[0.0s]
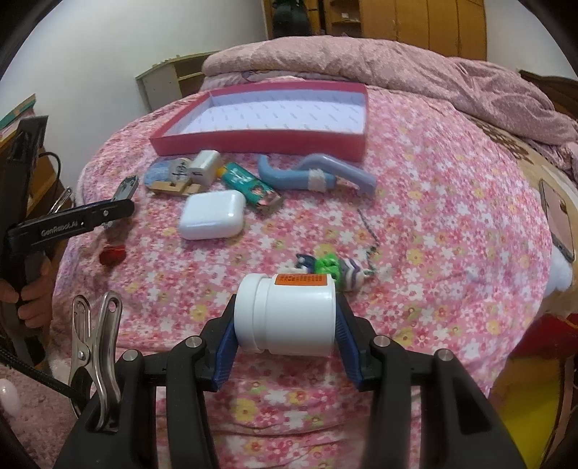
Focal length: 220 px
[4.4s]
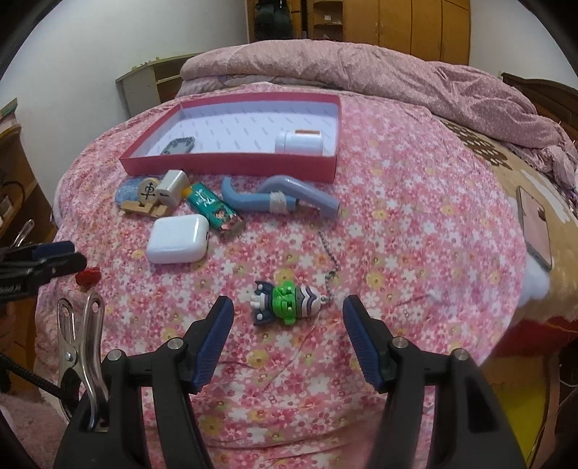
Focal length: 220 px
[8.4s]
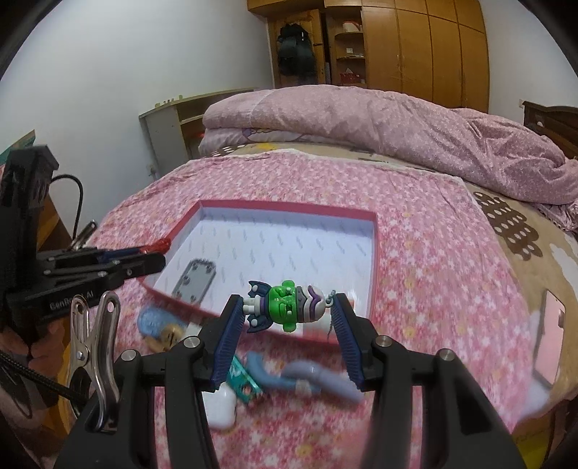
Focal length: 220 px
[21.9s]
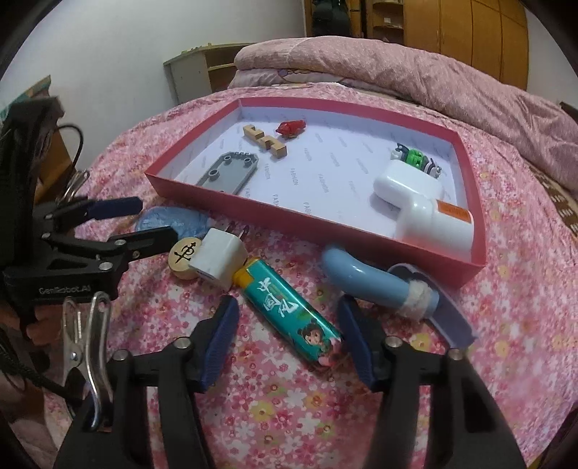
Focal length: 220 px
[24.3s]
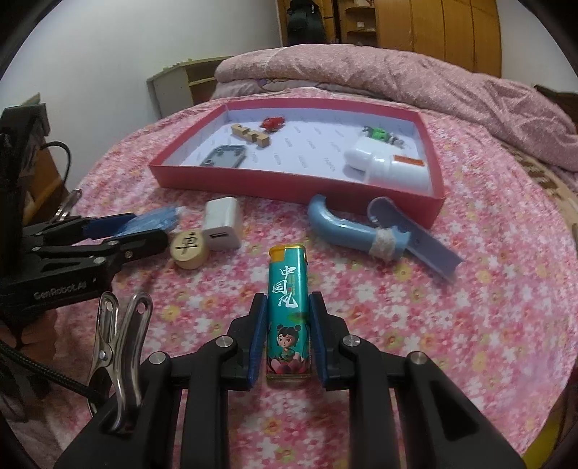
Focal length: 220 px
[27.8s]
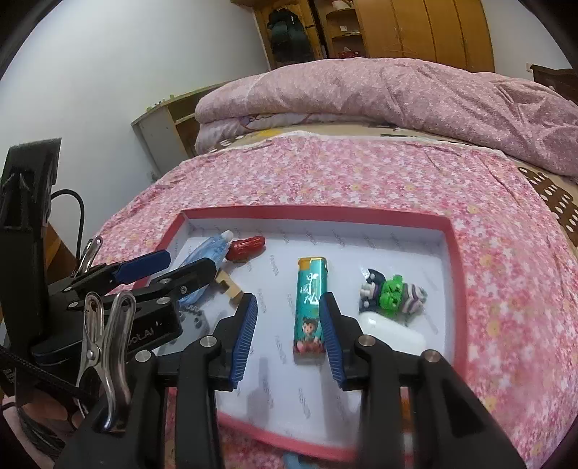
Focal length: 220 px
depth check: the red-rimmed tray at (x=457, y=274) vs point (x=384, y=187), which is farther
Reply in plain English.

Of the red-rimmed tray at (x=457, y=274) and point (x=384, y=187), the one farther from the camera is point (x=384, y=187).

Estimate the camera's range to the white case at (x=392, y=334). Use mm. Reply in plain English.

The range from the camera to the white case at (x=392, y=334) is 118 mm.

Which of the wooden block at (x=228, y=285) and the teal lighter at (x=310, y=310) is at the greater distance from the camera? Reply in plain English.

Between the wooden block at (x=228, y=285) and the teal lighter at (x=310, y=310), the more distant from the lens is the wooden block.

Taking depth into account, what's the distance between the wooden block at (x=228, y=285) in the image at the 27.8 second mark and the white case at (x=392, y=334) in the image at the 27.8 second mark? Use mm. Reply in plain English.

The distance separating the wooden block at (x=228, y=285) in the image at the 27.8 second mark and the white case at (x=392, y=334) in the image at the 27.8 second mark is roughly 138 mm.

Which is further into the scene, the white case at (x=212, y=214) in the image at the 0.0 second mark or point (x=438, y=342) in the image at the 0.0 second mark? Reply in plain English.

Of the white case at (x=212, y=214) in the image at the 0.0 second mark and point (x=438, y=342) in the image at the 0.0 second mark, the more remote from the camera is the white case at (x=212, y=214) in the image at the 0.0 second mark.

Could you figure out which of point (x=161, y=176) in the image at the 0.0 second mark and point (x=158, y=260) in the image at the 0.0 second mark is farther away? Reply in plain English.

As for point (x=161, y=176) in the image at the 0.0 second mark and point (x=158, y=260) in the image at the 0.0 second mark, the farther away is point (x=161, y=176) in the image at the 0.0 second mark.

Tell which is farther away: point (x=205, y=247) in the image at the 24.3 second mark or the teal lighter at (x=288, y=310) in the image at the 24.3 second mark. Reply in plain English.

Seen from the camera, of point (x=205, y=247) in the image at the 24.3 second mark and the teal lighter at (x=288, y=310) in the image at the 24.3 second mark the further one is point (x=205, y=247) in the image at the 24.3 second mark.

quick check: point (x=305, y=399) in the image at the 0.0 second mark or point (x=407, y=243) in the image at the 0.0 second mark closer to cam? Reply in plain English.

For point (x=305, y=399) in the image at the 0.0 second mark versus point (x=407, y=243) in the image at the 0.0 second mark, closer to the camera is point (x=305, y=399) in the image at the 0.0 second mark.

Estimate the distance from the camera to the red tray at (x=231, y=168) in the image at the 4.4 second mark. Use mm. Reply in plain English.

The depth of the red tray at (x=231, y=168) in the image at the 4.4 second mark is 213 mm.

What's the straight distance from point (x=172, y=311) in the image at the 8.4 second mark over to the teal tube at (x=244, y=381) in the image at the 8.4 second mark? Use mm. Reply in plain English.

A straight line from point (x=172, y=311) in the image at the 8.4 second mark to the teal tube at (x=244, y=381) in the image at the 8.4 second mark would be 128 mm long.

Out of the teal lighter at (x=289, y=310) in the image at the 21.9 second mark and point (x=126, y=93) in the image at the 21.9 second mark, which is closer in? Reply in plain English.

Between the teal lighter at (x=289, y=310) in the image at the 21.9 second mark and point (x=126, y=93) in the image at the 21.9 second mark, the one that comes first in depth is the teal lighter at (x=289, y=310) in the image at the 21.9 second mark.

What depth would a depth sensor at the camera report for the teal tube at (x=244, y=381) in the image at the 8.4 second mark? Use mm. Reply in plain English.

The estimated depth of the teal tube at (x=244, y=381) in the image at the 8.4 second mark from the camera is 177 mm.

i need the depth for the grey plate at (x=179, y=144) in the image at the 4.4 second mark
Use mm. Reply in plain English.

The grey plate at (x=179, y=144) in the image at the 4.4 second mark sits 265 mm from the camera.

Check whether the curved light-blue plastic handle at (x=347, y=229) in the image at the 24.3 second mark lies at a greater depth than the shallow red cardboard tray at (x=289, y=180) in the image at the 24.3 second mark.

No

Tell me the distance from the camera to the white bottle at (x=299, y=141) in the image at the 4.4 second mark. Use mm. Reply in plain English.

From the lens, the white bottle at (x=299, y=141) in the image at the 4.4 second mark is about 186 mm away.

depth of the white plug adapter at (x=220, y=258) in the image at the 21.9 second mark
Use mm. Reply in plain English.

The camera is separated from the white plug adapter at (x=220, y=258) in the image at the 21.9 second mark by 123 mm.

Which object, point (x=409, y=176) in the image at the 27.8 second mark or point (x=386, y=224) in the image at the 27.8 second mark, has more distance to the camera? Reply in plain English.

Between point (x=409, y=176) in the image at the 27.8 second mark and point (x=386, y=224) in the image at the 27.8 second mark, the one lying at greater depth is point (x=409, y=176) in the image at the 27.8 second mark.

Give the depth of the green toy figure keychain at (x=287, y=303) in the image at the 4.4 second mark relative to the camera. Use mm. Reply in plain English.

The distance between the camera and the green toy figure keychain at (x=287, y=303) in the image at the 4.4 second mark comes out to 132 mm.

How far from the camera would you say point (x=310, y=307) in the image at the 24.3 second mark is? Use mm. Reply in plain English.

Along the camera's viewing axis, point (x=310, y=307) in the image at the 24.3 second mark is 111 mm out.

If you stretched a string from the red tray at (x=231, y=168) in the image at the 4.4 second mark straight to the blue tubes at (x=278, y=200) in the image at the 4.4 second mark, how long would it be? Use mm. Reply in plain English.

The estimated distance from the blue tubes at (x=278, y=200) in the image at the 4.4 second mark to the red tray at (x=231, y=168) in the image at the 4.4 second mark is 76 mm.

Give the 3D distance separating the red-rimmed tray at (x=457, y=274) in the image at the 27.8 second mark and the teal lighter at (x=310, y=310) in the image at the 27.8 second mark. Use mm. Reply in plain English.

Going straight from the red-rimmed tray at (x=457, y=274) in the image at the 27.8 second mark to the teal lighter at (x=310, y=310) in the image at the 27.8 second mark covers 111 mm.

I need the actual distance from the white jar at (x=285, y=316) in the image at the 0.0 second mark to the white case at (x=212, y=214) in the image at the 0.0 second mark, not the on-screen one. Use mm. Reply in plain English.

Measured in 3D, the distance from the white jar at (x=285, y=316) in the image at the 0.0 second mark to the white case at (x=212, y=214) in the image at the 0.0 second mark is 107 mm.

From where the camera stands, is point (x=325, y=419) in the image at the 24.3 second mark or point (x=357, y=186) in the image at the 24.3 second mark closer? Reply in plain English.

Weighing point (x=325, y=419) in the image at the 24.3 second mark against point (x=357, y=186) in the image at the 24.3 second mark for camera distance, the nearer is point (x=325, y=419) in the image at the 24.3 second mark.

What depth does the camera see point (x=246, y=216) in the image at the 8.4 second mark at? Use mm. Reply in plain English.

The z-distance from the camera to point (x=246, y=216) in the image at the 8.4 second mark is 341 mm.

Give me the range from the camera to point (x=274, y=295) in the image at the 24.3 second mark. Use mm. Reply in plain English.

Point (x=274, y=295) in the image at the 24.3 second mark has a depth from the camera of 120 mm.

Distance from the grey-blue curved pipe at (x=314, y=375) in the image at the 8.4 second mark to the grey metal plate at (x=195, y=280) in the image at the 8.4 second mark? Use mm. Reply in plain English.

The estimated distance from the grey-blue curved pipe at (x=314, y=375) in the image at the 8.4 second mark to the grey metal plate at (x=195, y=280) in the image at the 8.4 second mark is 186 mm.

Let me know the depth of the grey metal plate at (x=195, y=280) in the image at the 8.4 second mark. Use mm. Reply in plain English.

The range from the camera to the grey metal plate at (x=195, y=280) in the image at the 8.4 second mark is 264 mm.

